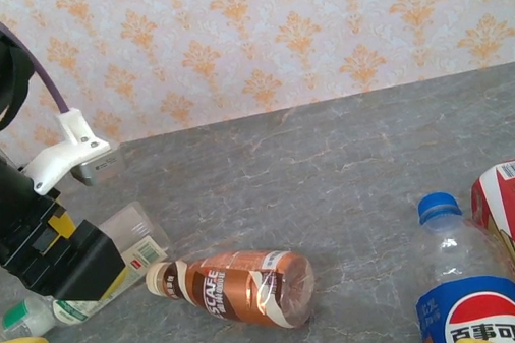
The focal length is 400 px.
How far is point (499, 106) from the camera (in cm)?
43.1
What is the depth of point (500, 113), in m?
0.423
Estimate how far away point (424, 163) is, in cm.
40.9
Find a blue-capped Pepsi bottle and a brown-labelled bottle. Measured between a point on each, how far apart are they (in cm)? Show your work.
Blue-capped Pepsi bottle: pixel (465, 274), depth ≈ 25.1 cm
Brown-labelled bottle: pixel (252, 286), depth ≈ 29.9 cm
Difference in the image plane ≈ 13.6 cm
Depth difference = 29.9 - 25.1 = 4.8 cm
Distance = sqrt(difference in the image plane^2 + depth difference^2) = sqrt(13.6^2 + 4.8^2) = 14.4 cm
